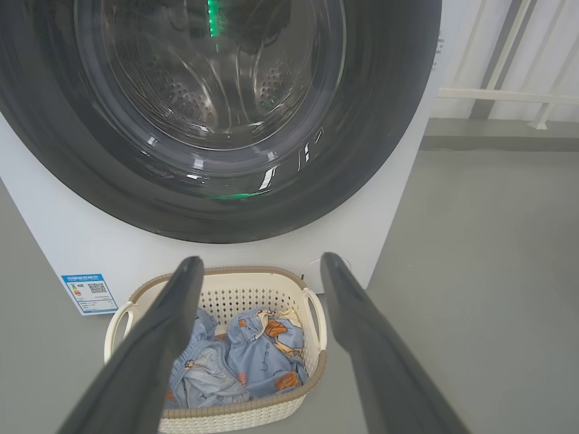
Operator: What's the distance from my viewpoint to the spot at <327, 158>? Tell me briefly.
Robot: Around 40.1 centimeters.
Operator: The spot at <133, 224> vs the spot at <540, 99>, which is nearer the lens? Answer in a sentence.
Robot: The spot at <133, 224> is the nearer one.
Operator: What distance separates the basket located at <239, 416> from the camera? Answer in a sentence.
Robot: I'd estimate 35.8 centimeters.
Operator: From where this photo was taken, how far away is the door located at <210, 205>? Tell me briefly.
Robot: About 40.0 centimeters from the camera.
